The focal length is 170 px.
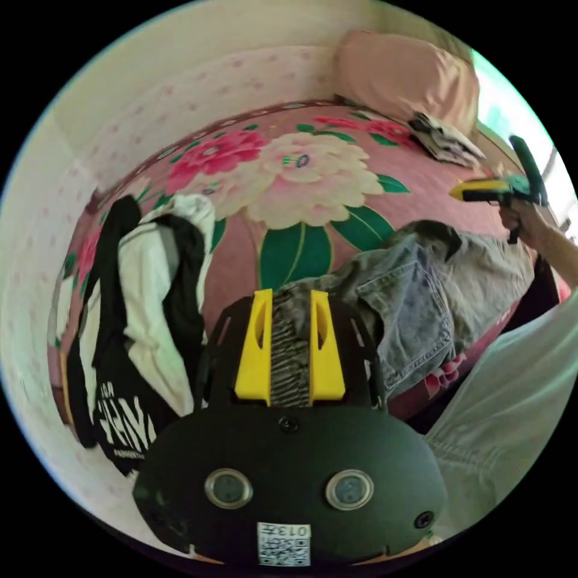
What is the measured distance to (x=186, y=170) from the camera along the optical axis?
0.551m

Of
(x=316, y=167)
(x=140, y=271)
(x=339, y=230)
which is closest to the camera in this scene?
(x=140, y=271)

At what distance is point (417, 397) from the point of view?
20.6 centimetres

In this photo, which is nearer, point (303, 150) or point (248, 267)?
point (248, 267)

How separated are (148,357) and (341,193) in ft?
1.729

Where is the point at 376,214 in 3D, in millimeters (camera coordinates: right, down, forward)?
(196, -181, 335)

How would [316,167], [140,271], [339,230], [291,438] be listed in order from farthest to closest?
[316,167], [339,230], [140,271], [291,438]

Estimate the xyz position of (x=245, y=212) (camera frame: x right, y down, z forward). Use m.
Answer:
(-0.111, -0.195, 0.373)

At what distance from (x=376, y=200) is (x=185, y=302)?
0.477 m

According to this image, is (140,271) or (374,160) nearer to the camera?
(140,271)

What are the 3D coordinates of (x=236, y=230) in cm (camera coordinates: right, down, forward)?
(-12.4, -14.2, 35.3)

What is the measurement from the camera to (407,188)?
1.220 ft

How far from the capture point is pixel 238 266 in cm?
31.5

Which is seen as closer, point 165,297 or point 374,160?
point 165,297

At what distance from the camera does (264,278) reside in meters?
0.298

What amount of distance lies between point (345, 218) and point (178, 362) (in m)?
0.412

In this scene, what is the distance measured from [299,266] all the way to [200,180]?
0.530 meters

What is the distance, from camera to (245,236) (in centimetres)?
34.2

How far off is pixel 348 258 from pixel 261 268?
0.163 m

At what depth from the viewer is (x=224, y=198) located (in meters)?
0.410

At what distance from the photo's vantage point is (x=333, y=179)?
39.3 centimetres

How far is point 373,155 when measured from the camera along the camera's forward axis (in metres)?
0.446

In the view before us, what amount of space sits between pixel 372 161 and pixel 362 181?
16.6cm
